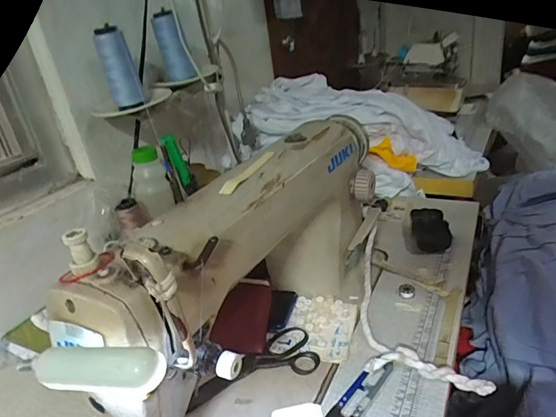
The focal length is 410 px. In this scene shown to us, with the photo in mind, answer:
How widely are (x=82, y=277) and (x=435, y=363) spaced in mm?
371

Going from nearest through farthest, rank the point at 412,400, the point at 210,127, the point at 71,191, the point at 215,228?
the point at 215,228
the point at 412,400
the point at 71,191
the point at 210,127

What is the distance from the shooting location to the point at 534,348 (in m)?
0.517

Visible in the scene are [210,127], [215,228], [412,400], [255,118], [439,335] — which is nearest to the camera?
[215,228]

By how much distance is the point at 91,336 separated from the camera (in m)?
0.261

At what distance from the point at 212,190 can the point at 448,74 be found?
140.6 cm

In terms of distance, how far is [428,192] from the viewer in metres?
0.882

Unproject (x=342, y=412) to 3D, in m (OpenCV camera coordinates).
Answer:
(0.063, 0.200, 0.402)

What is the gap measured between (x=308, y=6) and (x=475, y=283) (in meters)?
1.191

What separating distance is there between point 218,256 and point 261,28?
921mm

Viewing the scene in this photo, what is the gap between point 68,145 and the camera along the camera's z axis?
646mm

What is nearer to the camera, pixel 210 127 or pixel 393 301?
pixel 393 301

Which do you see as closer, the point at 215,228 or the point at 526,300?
the point at 215,228

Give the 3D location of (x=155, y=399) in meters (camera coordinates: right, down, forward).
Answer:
(-0.087, 0.135, 0.291)

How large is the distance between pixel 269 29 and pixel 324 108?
0.399m

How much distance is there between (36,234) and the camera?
0.560 metres

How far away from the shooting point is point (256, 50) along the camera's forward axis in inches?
43.50

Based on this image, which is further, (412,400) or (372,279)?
(372,279)

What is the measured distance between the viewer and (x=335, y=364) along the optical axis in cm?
46.1

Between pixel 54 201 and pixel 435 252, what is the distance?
580mm

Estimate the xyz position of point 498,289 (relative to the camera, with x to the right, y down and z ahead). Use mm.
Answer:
(326, 120, 605)

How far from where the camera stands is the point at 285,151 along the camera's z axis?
0.466 m

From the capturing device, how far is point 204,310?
0.316m
